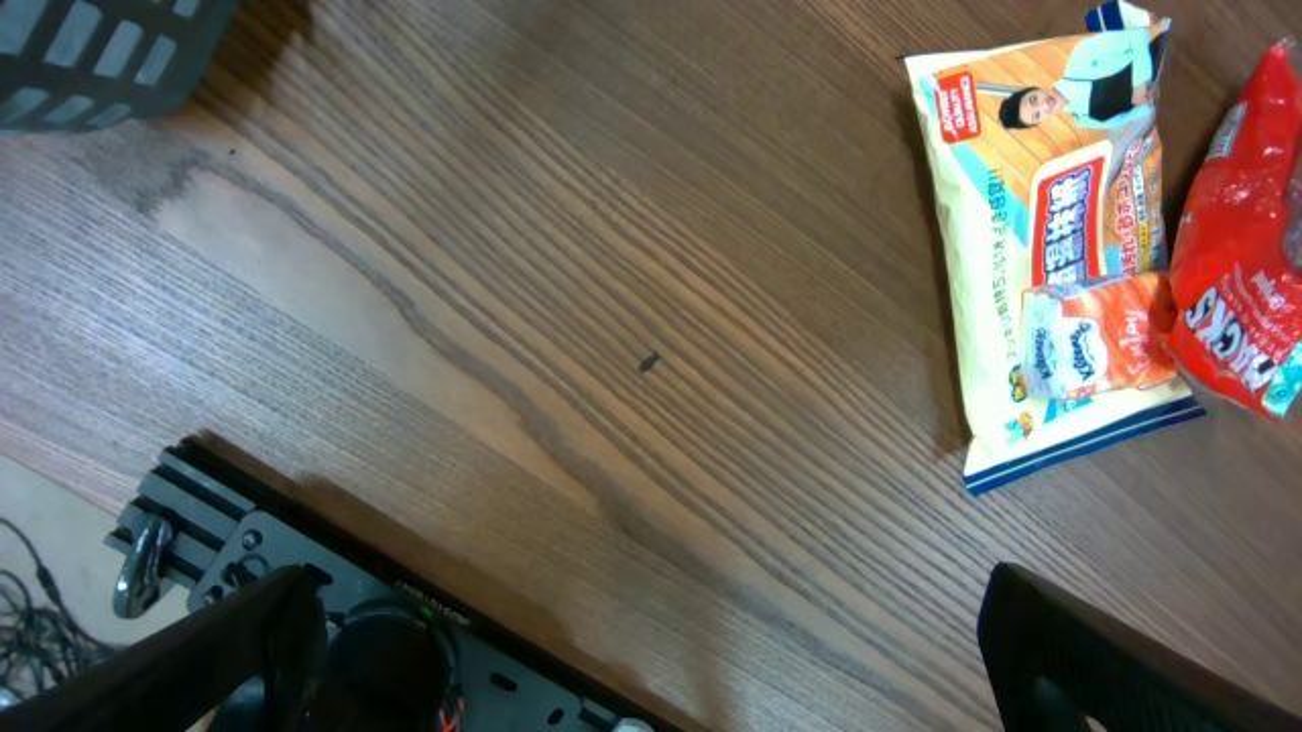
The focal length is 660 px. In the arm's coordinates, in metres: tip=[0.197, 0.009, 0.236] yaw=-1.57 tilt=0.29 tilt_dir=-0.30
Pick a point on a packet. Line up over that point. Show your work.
Packet: pixel (1042, 141)
Spot straight below the gripper: (608, 345)
Offset right in the image: about 0.191 m
Offset up in the image: about 0.100 m
Image right, in the arm's axes = (cos(yaw), sin(yaw)) = (cos(-1.57), sin(-1.57)) = (0.001, -1.000)
Image up, in the arm's axes = (-sin(yaw), cos(yaw)) = (1.000, 0.001)
Move = offset right * image right + offset up * image up = 0.191 * (0.001, -1.000) + 0.100 * (1.000, 0.001) = (0.100, -0.191) m
New position = tip + move = (0.197, 0.009) + (0.100, -0.191) = (0.297, -0.182) m
Length of the move = sqrt(0.100^2 + (-0.191)^2) = 0.216 m
Lined up to begin with (within 0.02 m)? 0.216 >= 0.02, so no
